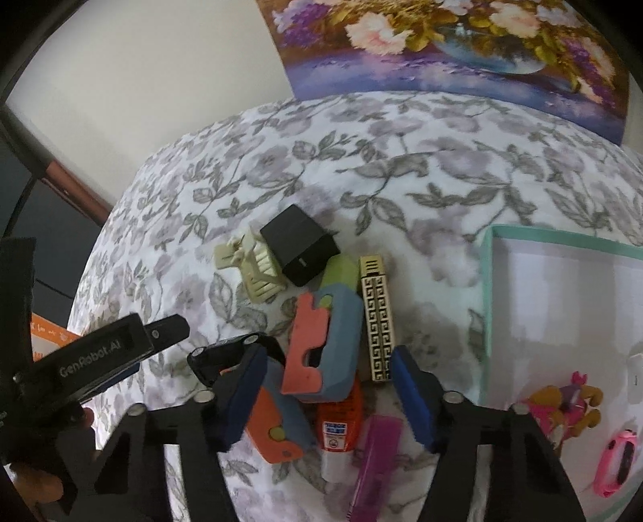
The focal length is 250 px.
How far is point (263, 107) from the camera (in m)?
0.357
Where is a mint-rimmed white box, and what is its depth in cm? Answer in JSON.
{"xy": [488, 306], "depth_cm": 11.7}
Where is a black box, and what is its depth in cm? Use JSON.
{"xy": [299, 245], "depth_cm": 16.9}
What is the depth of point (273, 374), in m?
0.137
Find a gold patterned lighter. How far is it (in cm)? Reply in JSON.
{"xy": [376, 316], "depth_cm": 14.4}
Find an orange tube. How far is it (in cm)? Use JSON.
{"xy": [340, 421], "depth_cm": 12.6}
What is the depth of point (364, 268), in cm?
15.8
